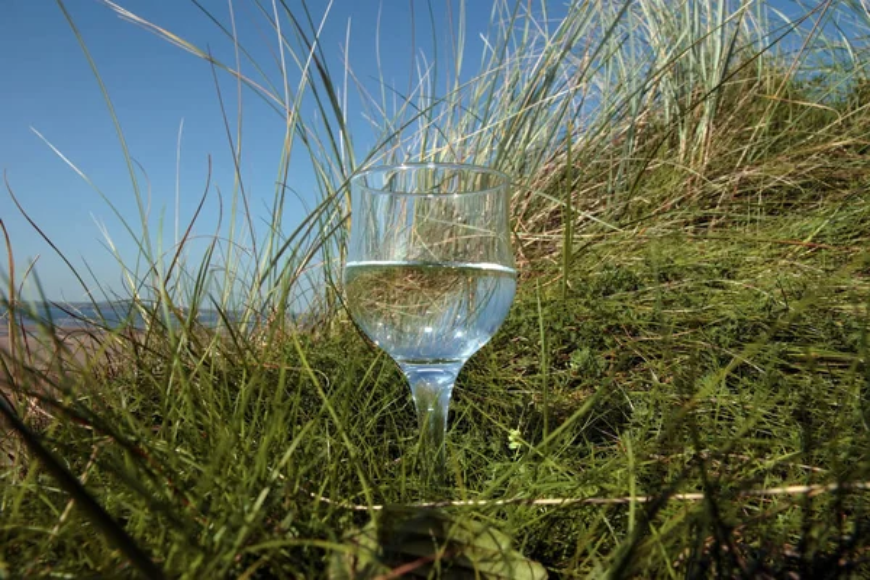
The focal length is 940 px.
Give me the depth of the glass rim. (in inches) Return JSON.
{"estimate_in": 16.3}

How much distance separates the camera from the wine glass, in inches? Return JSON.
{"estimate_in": 16.0}

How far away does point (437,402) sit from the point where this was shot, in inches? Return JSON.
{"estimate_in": 16.0}

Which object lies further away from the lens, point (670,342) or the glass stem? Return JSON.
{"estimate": "point (670,342)"}

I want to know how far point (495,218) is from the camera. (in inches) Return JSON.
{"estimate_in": 16.2}

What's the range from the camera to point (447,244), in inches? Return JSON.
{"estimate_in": 16.1}

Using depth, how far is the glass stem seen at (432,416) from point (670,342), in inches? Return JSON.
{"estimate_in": 7.8}

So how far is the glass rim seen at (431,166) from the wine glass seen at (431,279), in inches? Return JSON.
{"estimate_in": 2.0}

